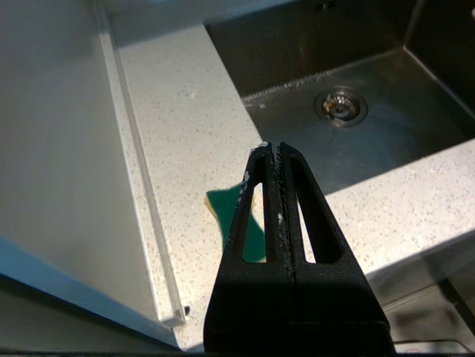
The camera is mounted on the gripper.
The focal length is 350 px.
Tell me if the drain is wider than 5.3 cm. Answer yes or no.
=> Yes
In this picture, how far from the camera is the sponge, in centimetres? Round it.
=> ~39 cm
